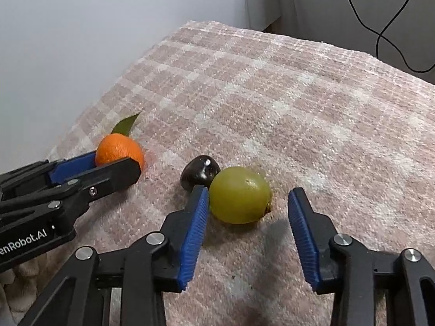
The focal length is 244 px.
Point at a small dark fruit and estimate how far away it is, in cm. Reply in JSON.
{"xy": [200, 172], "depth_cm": 13.9}
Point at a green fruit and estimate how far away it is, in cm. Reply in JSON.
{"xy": [240, 194], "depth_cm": 11.7}
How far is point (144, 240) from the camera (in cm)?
7.3
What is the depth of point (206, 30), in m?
0.28
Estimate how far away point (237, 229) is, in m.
0.13
